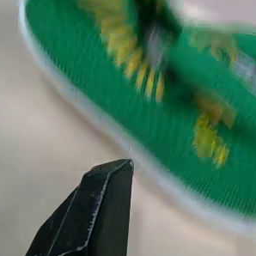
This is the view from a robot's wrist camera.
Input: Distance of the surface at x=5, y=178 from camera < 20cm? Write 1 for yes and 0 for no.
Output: 1
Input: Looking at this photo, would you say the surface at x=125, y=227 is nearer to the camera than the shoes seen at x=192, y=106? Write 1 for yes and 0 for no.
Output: 1
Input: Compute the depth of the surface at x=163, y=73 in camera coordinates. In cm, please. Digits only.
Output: 16.2
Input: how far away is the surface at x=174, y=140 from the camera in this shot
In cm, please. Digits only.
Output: 15.3
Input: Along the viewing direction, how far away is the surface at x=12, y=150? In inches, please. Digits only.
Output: 6.1
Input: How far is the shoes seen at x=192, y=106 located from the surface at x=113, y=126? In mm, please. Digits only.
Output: 38
